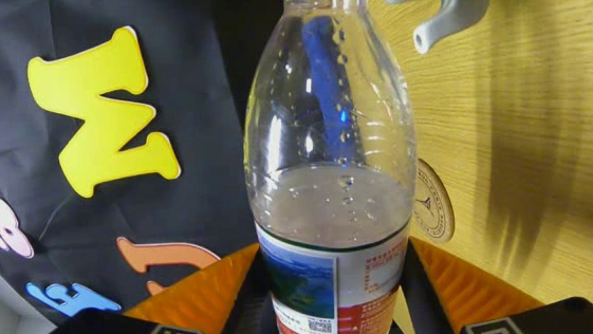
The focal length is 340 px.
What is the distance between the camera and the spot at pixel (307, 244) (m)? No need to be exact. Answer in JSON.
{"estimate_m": 0.11}
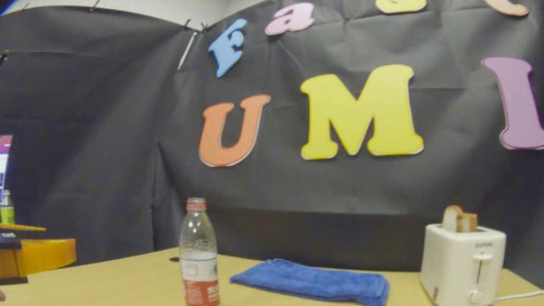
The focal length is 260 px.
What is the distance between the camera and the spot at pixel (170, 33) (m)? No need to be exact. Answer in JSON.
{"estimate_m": 1.37}
